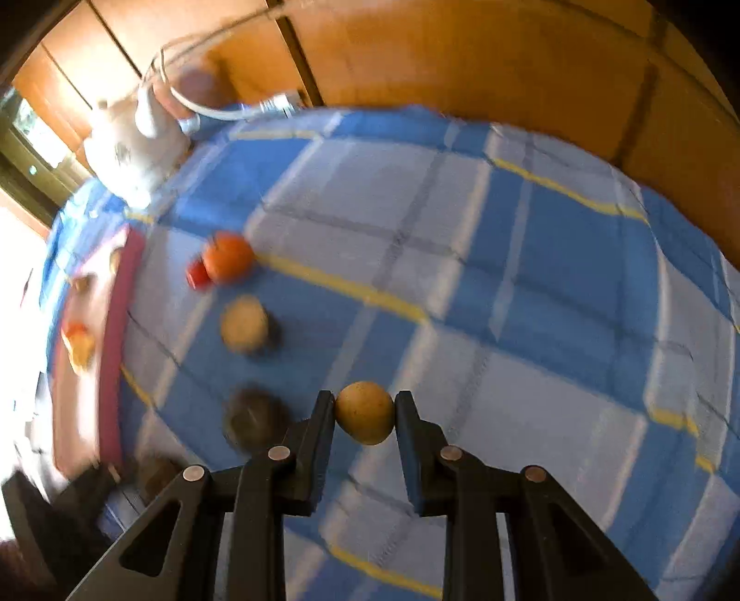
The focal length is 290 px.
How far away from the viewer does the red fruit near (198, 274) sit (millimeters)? 201 mm
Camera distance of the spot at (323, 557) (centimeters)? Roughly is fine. 13 cm
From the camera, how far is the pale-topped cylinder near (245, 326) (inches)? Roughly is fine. 7 in
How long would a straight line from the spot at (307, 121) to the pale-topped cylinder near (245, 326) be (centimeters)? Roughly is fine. 27 cm
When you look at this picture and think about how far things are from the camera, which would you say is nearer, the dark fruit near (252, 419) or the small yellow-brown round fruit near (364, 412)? the small yellow-brown round fruit
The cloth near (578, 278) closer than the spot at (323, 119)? yes
